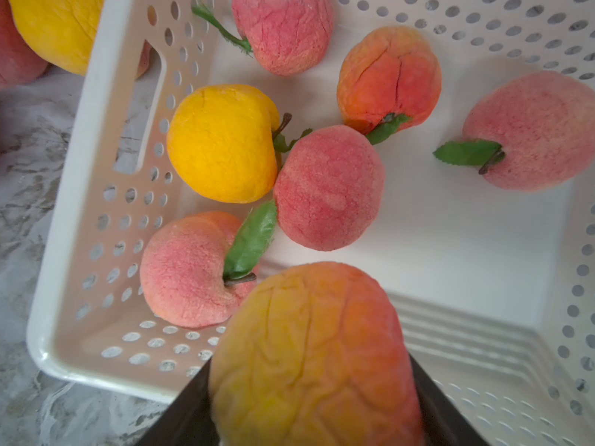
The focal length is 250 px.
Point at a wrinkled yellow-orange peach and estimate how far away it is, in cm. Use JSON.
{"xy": [310, 380], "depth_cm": 6.3}
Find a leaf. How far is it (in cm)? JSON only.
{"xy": [253, 237], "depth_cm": 14.3}
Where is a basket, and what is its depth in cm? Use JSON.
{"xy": [526, 284], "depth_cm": 21.0}
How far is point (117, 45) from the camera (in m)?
0.118
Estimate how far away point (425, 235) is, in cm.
20.6
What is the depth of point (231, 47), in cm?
19.8
